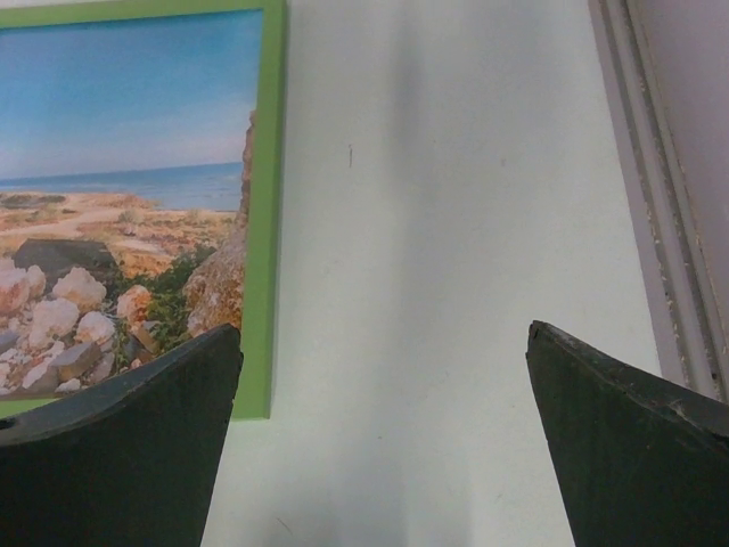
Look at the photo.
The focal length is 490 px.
When pixel [574, 440] and pixel [541, 88] are compared by distance to the camera, the closer is pixel [574, 440].
Between pixel [190, 92] and pixel [562, 172], the one closer to the camera is pixel [562, 172].
Of pixel [89, 213] and pixel [29, 519], the camera is farther from pixel [89, 213].
Pixel [426, 459] has a depth from the camera of 352 mm.
distance from pixel [562, 172] to pixel [29, 519] is roughly 439 mm
